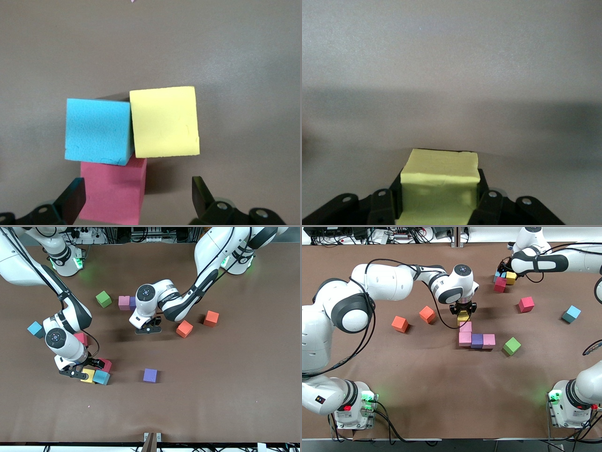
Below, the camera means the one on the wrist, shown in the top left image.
1. To get the tool pointing straight at the blue cube near 97,130, which way do I go and by how much?
A) right: 0.037m and up: 0.044m B) right: 0.037m and down: 0.044m C) left: 0.037m and down: 0.044m D) left: 0.037m and up: 0.044m
D) left: 0.037m and up: 0.044m
2. How far forward of the tool tip is the blue cube near 97,130, along the tool axis, in metres?
0.005m
